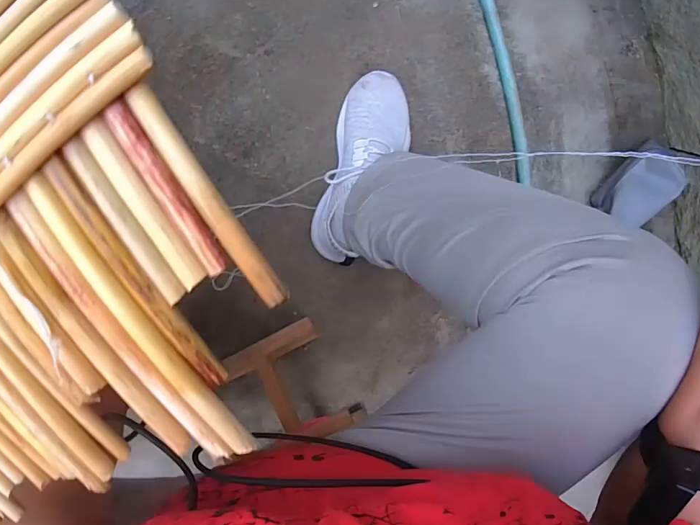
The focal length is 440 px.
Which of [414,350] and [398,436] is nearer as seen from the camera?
[398,436]

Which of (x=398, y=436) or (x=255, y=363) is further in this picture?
(x=255, y=363)

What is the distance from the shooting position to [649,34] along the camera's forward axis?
56.6 cm

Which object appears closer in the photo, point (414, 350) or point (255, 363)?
point (255, 363)

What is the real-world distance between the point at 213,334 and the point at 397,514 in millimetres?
485

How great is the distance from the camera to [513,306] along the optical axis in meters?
0.300

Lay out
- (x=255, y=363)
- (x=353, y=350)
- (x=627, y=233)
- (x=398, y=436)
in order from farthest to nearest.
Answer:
(x=353, y=350) > (x=255, y=363) > (x=398, y=436) > (x=627, y=233)

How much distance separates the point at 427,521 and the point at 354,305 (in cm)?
49.4

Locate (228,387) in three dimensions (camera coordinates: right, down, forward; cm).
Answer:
(-18.9, 19.5, 65.5)

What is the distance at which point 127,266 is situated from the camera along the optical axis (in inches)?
4.83

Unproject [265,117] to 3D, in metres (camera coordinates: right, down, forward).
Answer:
(-0.109, -0.192, 0.553)

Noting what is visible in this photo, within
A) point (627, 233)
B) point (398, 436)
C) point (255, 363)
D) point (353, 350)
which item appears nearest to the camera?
point (627, 233)

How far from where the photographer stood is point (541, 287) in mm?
276

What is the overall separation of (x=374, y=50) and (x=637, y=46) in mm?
479

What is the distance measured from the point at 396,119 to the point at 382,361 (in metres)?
0.390

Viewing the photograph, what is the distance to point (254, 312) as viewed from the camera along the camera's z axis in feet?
2.046

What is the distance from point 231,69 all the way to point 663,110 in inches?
28.88

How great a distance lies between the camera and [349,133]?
548 mm

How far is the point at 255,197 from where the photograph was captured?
1.943ft

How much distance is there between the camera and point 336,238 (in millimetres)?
537

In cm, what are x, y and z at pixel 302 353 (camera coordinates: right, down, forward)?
(-7.4, 14.1, 67.8)

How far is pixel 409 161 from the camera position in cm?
43.8

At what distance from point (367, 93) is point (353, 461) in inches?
17.13
